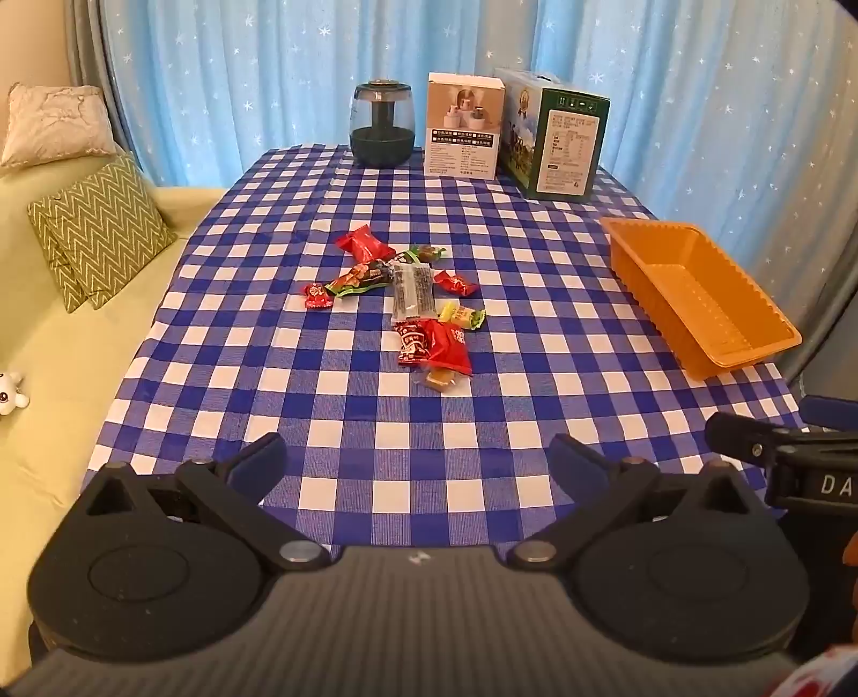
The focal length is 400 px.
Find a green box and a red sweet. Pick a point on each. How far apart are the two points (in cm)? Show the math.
Green box: pixel (552, 134), depth ≈ 56.1 cm
Red sweet: pixel (454, 284), depth ≈ 44.7 cm
Gap in the image plane ≈ 32.2 cm
Depth gap = 56.1 − 44.7 = 11.4 cm
Total distance = √(gap in the image plane² + depth gap²) = √(32.2² + 11.4²) = 34.2 cm
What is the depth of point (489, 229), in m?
0.560
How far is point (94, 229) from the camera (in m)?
0.855
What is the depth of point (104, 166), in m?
0.885
